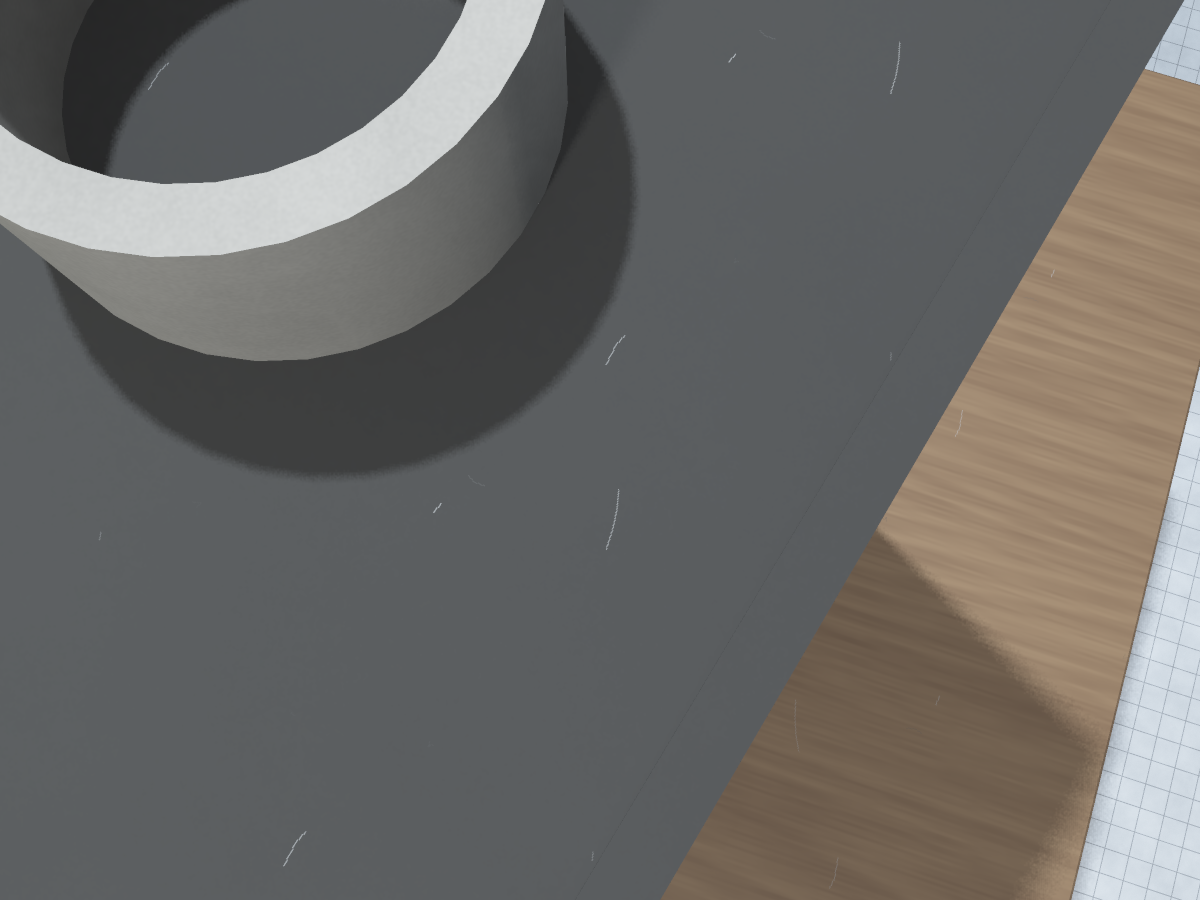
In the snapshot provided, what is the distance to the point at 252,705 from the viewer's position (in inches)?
7.55

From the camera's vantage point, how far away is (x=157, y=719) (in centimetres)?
19.1

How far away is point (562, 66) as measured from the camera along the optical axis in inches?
7.64

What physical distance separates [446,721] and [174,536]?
0.171 ft

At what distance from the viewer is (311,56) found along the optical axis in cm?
21.4

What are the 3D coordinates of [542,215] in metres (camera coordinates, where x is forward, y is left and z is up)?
(0.208, 0.010, 0.039)

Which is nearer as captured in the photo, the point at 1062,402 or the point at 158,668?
the point at 158,668

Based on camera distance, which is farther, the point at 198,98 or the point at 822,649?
the point at 822,649

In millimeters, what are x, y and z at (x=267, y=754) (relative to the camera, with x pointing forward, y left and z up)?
(190, 51, -46)

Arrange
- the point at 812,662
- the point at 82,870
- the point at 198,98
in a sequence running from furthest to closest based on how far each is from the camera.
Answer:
the point at 812,662 → the point at 198,98 → the point at 82,870

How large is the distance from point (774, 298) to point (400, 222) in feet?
0.221

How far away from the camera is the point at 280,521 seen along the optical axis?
0.198 metres

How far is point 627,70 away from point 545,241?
0.034m

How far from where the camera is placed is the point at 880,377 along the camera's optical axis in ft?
0.664

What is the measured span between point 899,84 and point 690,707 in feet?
0.361

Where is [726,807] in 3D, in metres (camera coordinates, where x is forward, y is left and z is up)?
(0.744, -0.075, -0.212)

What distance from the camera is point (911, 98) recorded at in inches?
8.35

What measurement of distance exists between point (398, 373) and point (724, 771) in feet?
0.265

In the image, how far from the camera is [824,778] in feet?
2.453

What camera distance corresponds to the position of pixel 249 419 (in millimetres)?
201

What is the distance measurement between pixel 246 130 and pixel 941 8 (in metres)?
0.120

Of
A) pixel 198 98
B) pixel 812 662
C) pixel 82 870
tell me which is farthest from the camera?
pixel 812 662

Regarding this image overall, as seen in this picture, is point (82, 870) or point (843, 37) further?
point (843, 37)
